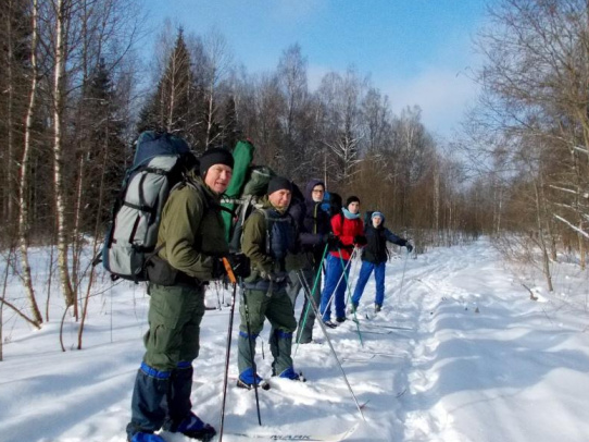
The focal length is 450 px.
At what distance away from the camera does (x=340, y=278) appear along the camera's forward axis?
6997 mm

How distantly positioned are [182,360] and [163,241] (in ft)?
2.64

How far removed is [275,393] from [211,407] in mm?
602

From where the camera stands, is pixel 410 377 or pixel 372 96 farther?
pixel 372 96

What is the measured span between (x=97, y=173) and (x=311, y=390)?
5.36 metres

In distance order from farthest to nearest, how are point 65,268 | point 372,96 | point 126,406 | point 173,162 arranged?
point 372,96 → point 65,268 → point 126,406 → point 173,162

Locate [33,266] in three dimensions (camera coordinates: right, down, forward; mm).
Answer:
(-7565, 1300, 13281)

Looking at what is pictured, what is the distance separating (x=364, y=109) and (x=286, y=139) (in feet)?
29.3

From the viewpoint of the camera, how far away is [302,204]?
16.4 feet

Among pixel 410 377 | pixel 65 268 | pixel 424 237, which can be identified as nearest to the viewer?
pixel 410 377

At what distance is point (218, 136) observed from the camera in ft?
70.6

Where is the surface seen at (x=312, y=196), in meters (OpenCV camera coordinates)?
(0.25, -0.34, 6.24)

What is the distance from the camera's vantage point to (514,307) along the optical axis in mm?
8991

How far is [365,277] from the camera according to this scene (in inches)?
312

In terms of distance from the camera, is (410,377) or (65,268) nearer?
(410,377)

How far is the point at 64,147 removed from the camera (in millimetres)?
7468

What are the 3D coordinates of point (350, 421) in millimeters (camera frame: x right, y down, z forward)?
(432, 1536, 3459)

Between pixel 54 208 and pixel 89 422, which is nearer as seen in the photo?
pixel 89 422

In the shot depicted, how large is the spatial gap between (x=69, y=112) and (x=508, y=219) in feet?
51.3

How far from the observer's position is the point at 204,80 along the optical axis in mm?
26051

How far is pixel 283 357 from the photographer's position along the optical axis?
4231mm

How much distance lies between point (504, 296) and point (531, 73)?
5056 mm

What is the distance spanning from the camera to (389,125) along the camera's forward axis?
37.0 m
